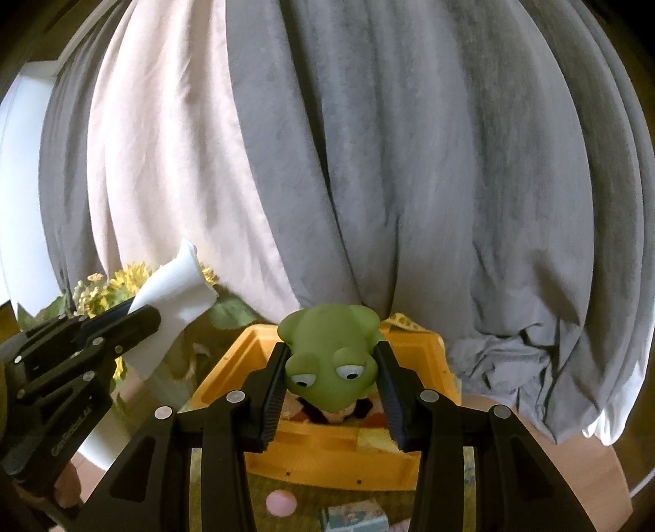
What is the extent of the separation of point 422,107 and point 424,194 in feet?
0.372

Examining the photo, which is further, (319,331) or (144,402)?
(144,402)

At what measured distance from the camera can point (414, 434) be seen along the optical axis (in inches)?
2.43

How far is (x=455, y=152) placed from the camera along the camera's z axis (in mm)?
251

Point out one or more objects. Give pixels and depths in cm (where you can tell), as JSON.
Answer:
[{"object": "pink ball", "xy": [281, 504]}, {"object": "patterned box", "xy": [353, 517]}, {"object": "orange bin", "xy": [328, 458], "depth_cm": 26.8}, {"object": "sock", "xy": [177, 287]}, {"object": "green toy frog", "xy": [331, 359], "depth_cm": 8.7}]

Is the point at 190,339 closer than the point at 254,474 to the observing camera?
No

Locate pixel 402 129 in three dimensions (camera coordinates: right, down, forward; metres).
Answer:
(0.092, -0.195, 0.273)

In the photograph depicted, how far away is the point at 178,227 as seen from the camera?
1.337 feet

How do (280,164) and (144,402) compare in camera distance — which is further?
(144,402)

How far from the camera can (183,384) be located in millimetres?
358

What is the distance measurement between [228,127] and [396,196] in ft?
1.061

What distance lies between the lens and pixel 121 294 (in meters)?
0.266

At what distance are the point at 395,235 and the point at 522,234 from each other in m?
0.186

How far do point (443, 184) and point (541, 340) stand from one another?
327mm

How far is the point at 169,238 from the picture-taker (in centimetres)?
41.5

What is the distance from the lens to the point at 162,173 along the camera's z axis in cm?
37.0

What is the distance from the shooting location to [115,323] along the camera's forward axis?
0.093 m

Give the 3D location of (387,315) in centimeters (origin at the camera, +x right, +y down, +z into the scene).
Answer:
(9.4, 5.7, 40.5)
